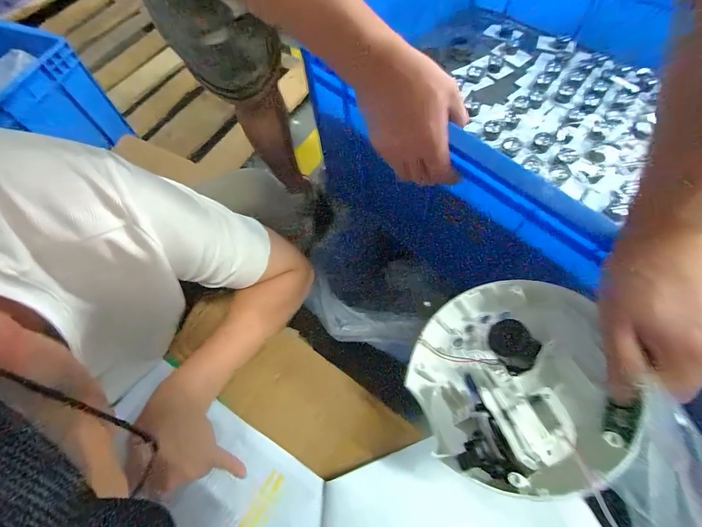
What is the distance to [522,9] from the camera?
0.535 metres

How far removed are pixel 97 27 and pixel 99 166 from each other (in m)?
1.658

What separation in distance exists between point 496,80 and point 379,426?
1.621 feet

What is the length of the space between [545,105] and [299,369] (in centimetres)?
48.7

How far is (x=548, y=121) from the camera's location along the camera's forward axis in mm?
416

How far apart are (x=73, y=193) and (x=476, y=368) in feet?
1.179

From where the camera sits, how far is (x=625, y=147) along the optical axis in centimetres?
38.3

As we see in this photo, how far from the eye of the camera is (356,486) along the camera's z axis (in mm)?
379

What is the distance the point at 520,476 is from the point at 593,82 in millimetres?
492

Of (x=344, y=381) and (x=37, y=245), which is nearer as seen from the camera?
(x=37, y=245)

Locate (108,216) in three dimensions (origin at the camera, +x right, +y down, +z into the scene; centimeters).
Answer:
(-19.7, -3.8, 26.5)

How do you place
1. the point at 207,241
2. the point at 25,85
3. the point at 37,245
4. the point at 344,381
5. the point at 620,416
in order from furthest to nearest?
the point at 25,85
the point at 344,381
the point at 207,241
the point at 37,245
the point at 620,416

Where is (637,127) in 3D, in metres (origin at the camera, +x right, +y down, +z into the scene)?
(0.354, -0.169, 0.403)

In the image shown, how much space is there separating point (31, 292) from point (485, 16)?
2.377 feet

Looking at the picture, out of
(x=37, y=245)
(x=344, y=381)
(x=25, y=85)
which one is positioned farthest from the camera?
(x=25, y=85)

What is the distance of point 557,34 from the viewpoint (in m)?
0.515

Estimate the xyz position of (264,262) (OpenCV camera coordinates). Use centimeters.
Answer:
(-10.9, -0.2, 40.9)

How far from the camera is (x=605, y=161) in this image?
0.373 m

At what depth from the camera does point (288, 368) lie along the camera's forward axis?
458 mm

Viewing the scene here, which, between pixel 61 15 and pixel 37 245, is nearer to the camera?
pixel 37 245

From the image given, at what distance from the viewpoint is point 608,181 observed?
0.361 metres

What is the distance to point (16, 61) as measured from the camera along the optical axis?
675 mm

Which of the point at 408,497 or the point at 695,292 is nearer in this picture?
the point at 695,292
